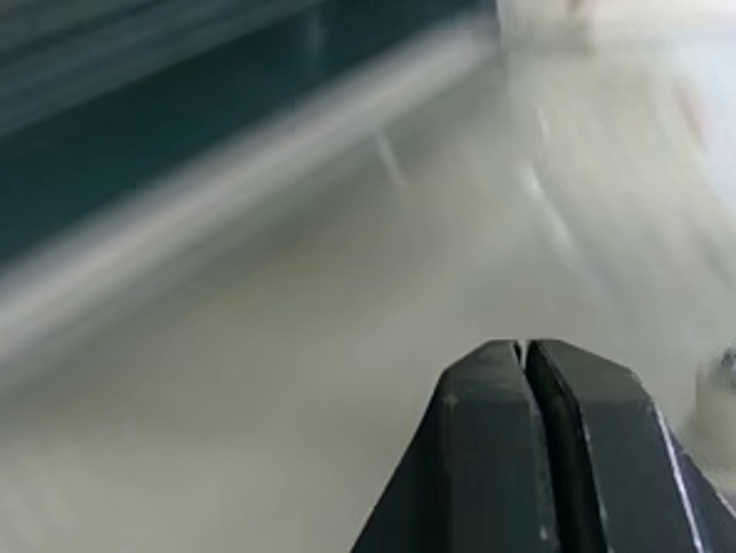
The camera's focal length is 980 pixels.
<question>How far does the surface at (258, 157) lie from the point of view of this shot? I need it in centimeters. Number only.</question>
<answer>24.1</answer>
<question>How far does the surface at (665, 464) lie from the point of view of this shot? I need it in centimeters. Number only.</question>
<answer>6.9</answer>
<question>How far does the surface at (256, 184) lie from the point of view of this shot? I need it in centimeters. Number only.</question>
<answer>23.8</answer>
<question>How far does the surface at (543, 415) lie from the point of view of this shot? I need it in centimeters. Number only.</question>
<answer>7.7</answer>
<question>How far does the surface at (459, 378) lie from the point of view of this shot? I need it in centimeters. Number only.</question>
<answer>8.2</answer>
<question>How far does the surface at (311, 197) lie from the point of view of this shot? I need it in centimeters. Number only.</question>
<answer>27.2</answer>
